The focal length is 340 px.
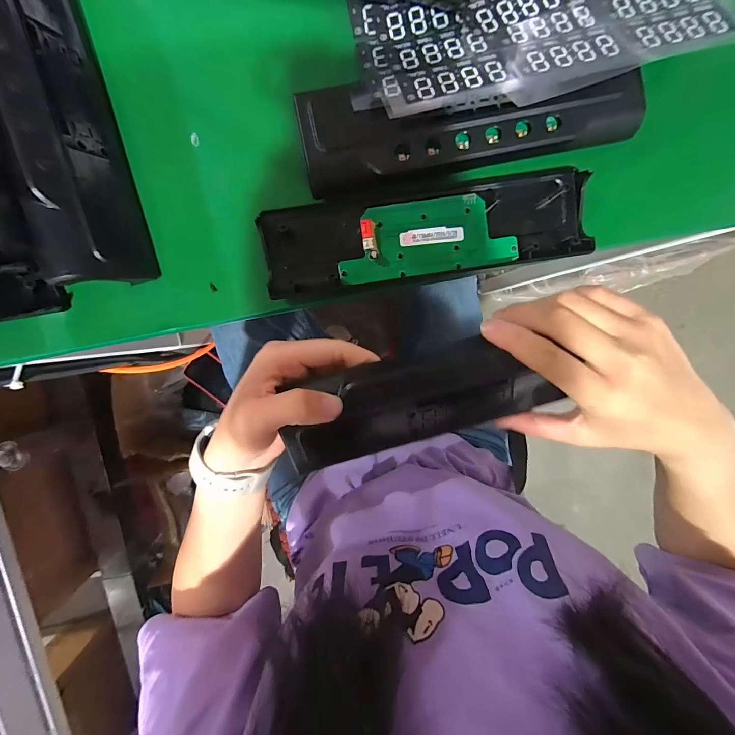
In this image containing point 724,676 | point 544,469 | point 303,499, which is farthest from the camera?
point 544,469

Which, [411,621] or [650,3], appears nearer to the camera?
[411,621]

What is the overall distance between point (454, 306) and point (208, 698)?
507 millimetres

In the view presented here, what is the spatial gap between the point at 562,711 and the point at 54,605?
1195 millimetres

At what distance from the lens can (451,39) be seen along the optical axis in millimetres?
248

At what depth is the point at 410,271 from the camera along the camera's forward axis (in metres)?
0.268

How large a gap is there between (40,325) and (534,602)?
40.5 centimetres

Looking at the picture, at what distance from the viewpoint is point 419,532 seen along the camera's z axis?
0.283 metres

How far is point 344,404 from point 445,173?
18.6 cm

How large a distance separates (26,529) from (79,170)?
3.118ft

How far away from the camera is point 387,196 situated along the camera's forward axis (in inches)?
10.20

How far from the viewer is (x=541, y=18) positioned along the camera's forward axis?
25.0 centimetres

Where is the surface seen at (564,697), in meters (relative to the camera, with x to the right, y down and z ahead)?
(0.091, 0.153, 0.160)

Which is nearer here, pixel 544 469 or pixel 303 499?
pixel 303 499

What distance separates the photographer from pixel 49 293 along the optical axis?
0.857ft

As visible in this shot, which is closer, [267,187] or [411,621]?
[411,621]

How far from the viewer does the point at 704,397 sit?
21.5 cm

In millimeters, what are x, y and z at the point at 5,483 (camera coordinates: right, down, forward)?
(-764, 245, 727)

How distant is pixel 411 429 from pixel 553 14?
0.317 metres

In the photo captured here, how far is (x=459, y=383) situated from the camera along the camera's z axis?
0.753 feet

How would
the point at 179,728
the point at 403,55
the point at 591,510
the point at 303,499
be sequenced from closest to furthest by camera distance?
the point at 179,728 < the point at 403,55 < the point at 303,499 < the point at 591,510

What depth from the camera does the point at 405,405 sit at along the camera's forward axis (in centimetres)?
22.8

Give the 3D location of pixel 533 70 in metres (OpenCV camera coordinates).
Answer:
(0.112, -0.200, 0.232)
